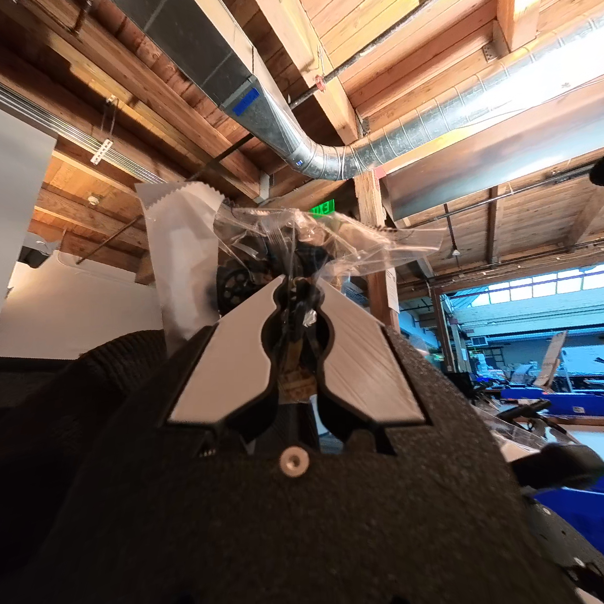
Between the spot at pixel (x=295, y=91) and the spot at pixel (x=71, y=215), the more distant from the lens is the spot at pixel (x=71, y=215).
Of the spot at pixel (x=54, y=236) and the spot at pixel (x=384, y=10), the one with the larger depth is the spot at pixel (x=54, y=236).
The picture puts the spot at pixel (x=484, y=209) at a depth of 4.0 m.
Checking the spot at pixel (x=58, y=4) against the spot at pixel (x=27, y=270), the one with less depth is the spot at pixel (x=58, y=4).
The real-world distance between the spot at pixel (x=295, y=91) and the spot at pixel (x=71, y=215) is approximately 3.2 m.
